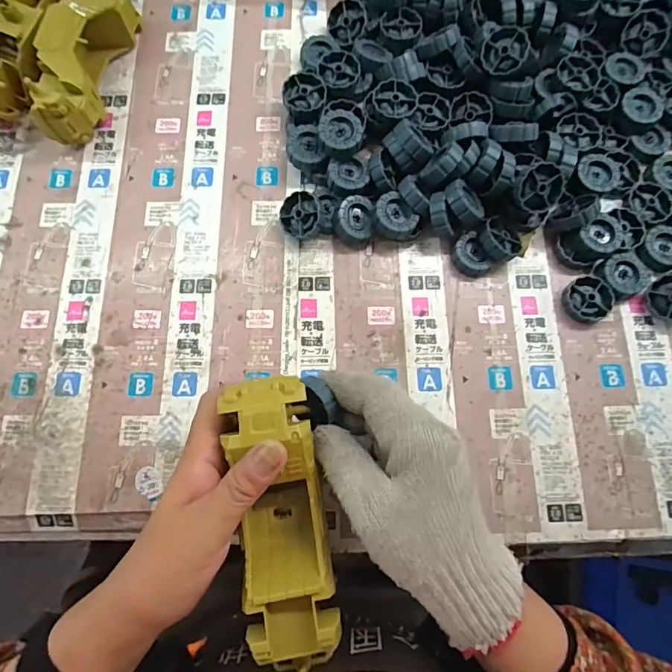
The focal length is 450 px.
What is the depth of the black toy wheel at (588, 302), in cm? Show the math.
Edges: (570, 317), (605, 282)
Real size: about 4.2 cm
Size in pixels = sqrt((605 - 570)^2 + (317 - 282)^2) = 49 px
Distance = focal length * real size / size in pixels = 450 * 4.2 / 49 = 38.6 cm
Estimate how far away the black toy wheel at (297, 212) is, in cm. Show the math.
Edges: (301, 191), (301, 240)
Real size: about 4.2 cm
Size in pixels = 240 - 191 = 49 px
Distance = focal length * real size / size in pixels = 450 * 4.2 / 49 = 38.6 cm
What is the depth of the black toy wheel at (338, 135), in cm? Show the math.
Edges: (340, 108), (340, 157)
Real size: about 4.2 cm
Size in pixels = 157 - 108 = 49 px
Distance = focal length * real size / size in pixels = 450 * 4.2 / 49 = 38.6 cm
